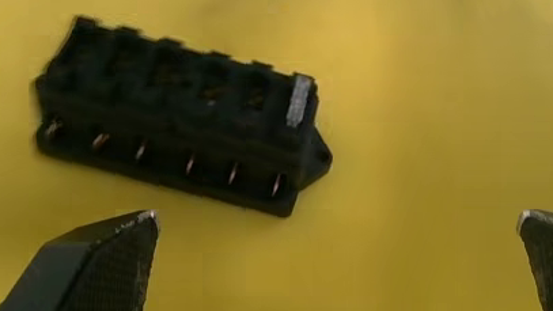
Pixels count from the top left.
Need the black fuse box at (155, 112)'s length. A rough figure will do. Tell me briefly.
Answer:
101 millimeters.
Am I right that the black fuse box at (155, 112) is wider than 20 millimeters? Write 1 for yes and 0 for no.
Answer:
1
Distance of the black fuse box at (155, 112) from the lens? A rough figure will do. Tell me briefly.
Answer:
About 165 millimeters from the camera.
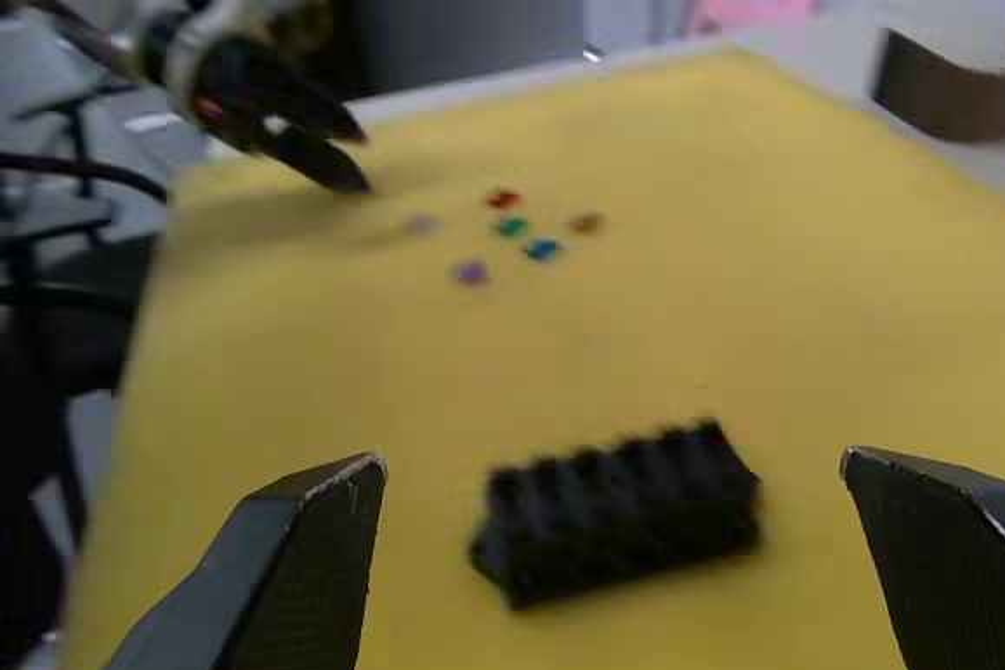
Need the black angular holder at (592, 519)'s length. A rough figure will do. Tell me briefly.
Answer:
107 millimeters.
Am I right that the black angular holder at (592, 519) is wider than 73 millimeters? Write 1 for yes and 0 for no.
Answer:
0
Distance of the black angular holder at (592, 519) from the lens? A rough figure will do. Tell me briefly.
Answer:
About 235 millimeters from the camera.
